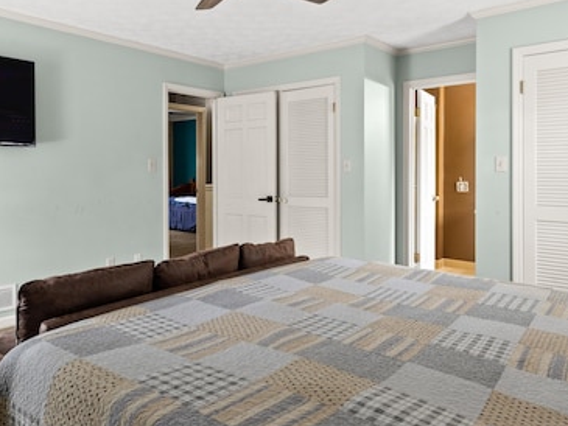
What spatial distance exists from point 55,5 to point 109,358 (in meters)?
2.90

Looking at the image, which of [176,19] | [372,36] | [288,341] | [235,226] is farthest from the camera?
[235,226]

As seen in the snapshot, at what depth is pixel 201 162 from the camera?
18.5 feet

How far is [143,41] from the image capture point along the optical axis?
13.2ft

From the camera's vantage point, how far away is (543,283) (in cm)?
360

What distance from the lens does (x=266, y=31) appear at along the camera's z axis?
12.8 feet

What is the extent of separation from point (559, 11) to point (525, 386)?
3.13 metres

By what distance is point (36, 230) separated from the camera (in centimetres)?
345

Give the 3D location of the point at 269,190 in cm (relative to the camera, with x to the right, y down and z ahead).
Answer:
(-17, -25, 482)

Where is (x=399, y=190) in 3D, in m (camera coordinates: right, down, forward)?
(1.16, -0.25, 4.98)

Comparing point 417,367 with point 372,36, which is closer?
point 417,367

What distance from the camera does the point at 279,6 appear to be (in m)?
3.32

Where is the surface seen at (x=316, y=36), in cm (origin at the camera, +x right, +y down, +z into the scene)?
(28, -161, 413)

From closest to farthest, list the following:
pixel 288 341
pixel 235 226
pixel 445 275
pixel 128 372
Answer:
pixel 128 372, pixel 288 341, pixel 445 275, pixel 235 226

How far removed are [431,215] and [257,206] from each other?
1942 millimetres

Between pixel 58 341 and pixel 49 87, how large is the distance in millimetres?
2841

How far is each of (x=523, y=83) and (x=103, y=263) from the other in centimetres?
367

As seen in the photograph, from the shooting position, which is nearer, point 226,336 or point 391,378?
point 391,378

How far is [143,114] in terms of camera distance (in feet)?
13.9

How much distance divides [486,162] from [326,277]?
7.00ft

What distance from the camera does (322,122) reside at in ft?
14.9

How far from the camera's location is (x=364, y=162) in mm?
4356

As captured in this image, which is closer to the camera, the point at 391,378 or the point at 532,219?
the point at 391,378
